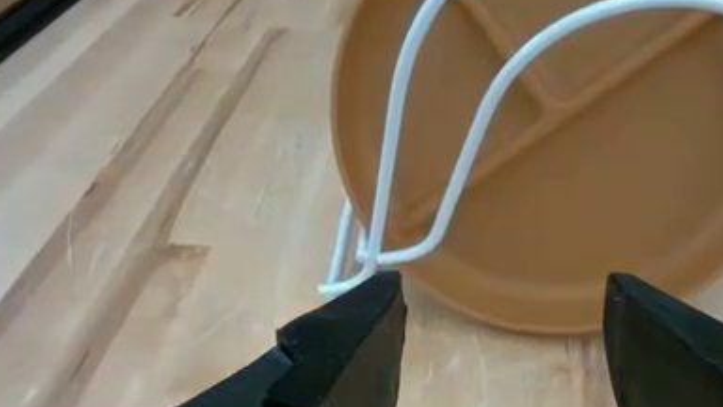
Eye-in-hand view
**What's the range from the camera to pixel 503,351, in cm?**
Roughly 25.6 centimeters from the viewpoint.

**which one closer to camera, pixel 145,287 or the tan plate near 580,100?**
The closer one is the tan plate near 580,100.

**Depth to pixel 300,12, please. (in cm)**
Maybe 51.2 centimeters.

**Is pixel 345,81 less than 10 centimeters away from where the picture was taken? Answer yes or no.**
No.

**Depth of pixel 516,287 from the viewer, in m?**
It's about 0.261 meters away.

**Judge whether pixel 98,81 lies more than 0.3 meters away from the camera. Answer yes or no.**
Yes.

